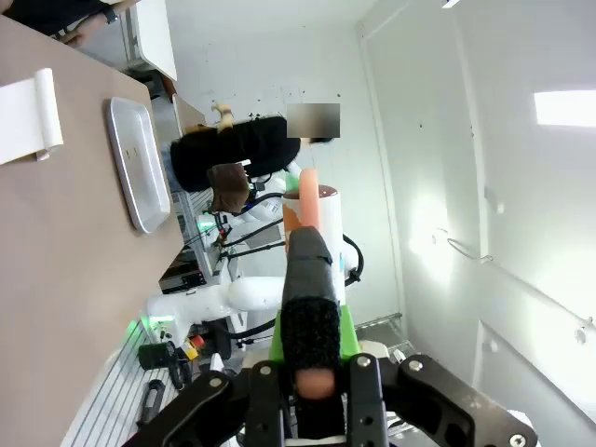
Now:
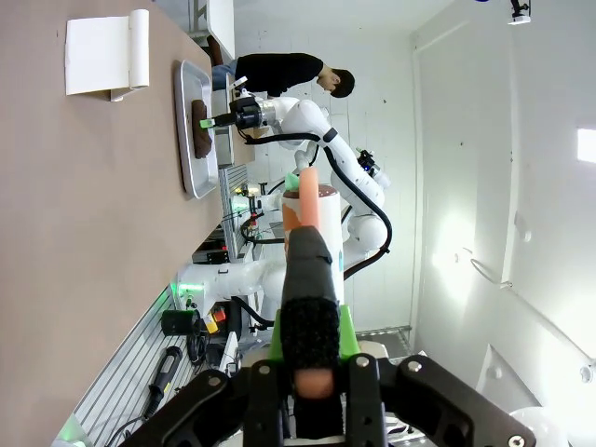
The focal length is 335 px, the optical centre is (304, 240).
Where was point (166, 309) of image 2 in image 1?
[141, 344]
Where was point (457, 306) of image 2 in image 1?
[442, 287]
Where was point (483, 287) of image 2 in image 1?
[464, 264]
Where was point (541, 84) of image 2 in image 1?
[490, 54]
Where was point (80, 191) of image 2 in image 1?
[19, 257]
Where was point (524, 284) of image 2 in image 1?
[504, 256]
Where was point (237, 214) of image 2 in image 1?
[205, 233]
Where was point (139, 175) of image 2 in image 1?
[80, 225]
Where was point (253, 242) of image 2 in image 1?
[228, 257]
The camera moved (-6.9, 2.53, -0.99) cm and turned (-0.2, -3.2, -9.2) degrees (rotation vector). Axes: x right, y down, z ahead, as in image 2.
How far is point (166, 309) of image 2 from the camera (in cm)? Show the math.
In image 1: (141, 344)
Lens distortion: too large to triangulate
Depth by eye: about 96.9 cm
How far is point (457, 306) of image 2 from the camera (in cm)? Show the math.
In image 1: (442, 287)
Lens distortion: too large to triangulate
Depth by eye: about 318.8 cm
